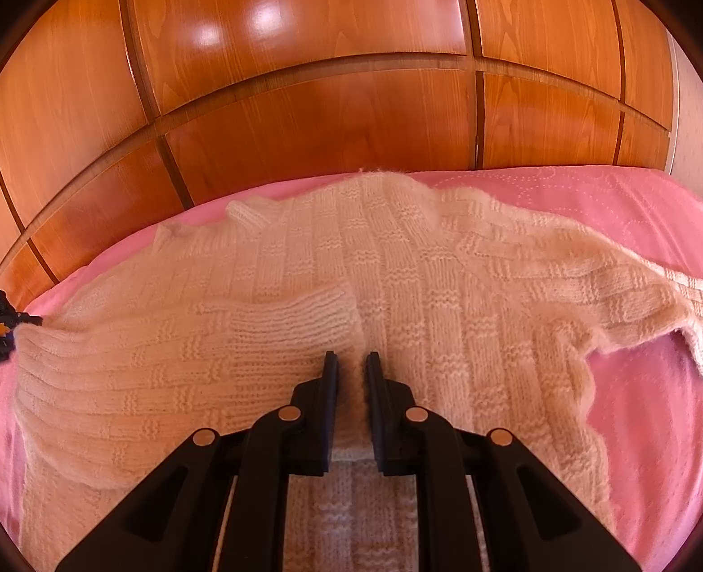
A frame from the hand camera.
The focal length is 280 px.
- Need to know the nearer one: the surface at x=355, y=490 or the surface at x=289, y=65. Reply in plain English.
- Of the surface at x=355, y=490 and the surface at x=289, y=65, the shallower in depth is the surface at x=355, y=490.
- Let me know the depth of the surface at x=415, y=117. Reply in plain English.
- The distance between the lens and the surface at x=415, y=117 is 27.4 cm.
- Estimate the distance from the camera to the surface at x=197, y=153. Reply in plain English.
- The camera sees the surface at x=197, y=153 at a depth of 25.4 cm.
- Let me check the distance from the surface at x=501, y=129 to the surface at x=289, y=65. Reply in plain English.
- As the crow flies, the surface at x=501, y=129 to the surface at x=289, y=65 is 27.6 cm.
- Determine whether the surface at x=322, y=397 or the surface at x=501, y=129 is closer to the camera. Reply in plain English.
- Looking at the surface at x=322, y=397 and the surface at x=501, y=129, the camera sits closer to the surface at x=322, y=397.
- In this picture, how far from the camera is the surface at x=395, y=156? Reply in plain English.
- Looking through the camera, the surface at x=395, y=156 is about 30.5 cm away.
